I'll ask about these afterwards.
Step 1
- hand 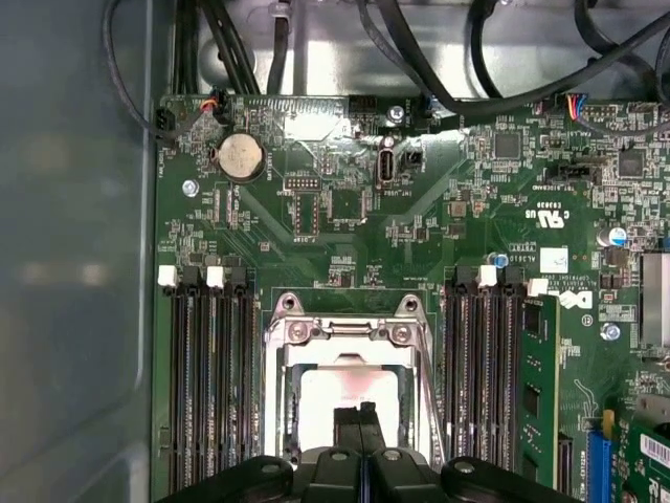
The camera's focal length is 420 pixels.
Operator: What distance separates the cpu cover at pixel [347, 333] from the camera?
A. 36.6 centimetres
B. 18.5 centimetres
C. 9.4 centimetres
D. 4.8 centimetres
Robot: B. 18.5 centimetres
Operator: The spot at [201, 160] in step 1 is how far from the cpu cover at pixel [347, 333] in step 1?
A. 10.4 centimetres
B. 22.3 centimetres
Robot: A. 10.4 centimetres
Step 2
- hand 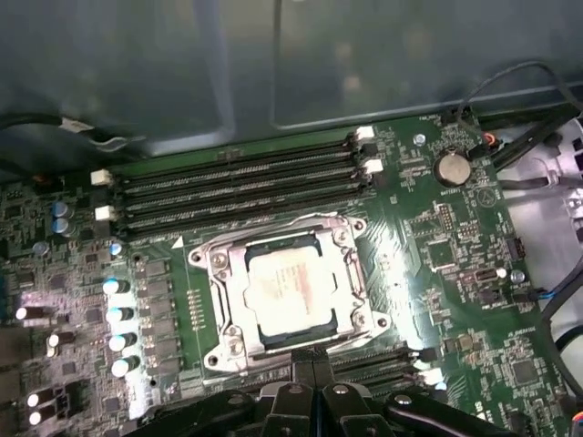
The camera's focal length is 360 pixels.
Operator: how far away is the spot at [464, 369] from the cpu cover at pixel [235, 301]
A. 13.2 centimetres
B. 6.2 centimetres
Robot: A. 13.2 centimetres
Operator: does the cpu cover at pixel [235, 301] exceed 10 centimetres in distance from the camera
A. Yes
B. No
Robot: A. Yes
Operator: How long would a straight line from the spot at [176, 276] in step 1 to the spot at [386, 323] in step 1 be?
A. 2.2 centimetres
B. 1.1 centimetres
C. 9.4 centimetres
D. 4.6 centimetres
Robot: C. 9.4 centimetres
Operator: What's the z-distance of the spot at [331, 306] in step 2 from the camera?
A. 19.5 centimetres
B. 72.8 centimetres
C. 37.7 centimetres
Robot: A. 19.5 centimetres
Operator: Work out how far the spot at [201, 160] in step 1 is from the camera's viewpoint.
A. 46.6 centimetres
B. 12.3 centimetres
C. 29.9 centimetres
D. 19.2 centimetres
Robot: D. 19.2 centimetres
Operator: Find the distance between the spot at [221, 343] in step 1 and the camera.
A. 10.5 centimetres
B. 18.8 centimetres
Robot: B. 18.8 centimetres
